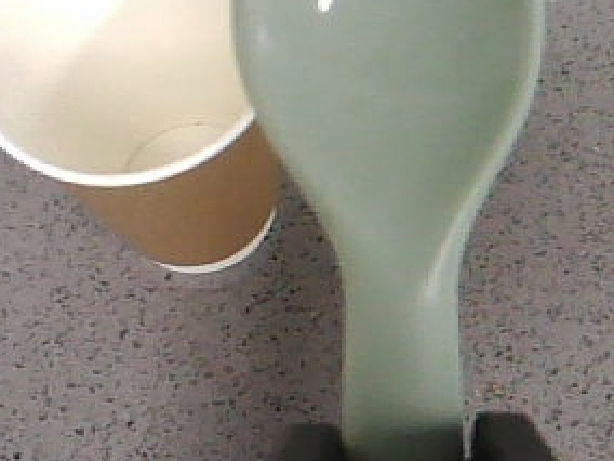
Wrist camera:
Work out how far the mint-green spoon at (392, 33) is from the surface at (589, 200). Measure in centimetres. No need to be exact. 27 cm.
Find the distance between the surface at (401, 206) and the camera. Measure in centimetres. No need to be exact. 13 cm.
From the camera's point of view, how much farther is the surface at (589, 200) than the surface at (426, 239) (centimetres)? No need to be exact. 27 cm.
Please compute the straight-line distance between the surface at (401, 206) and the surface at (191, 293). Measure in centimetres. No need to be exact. 27 cm.
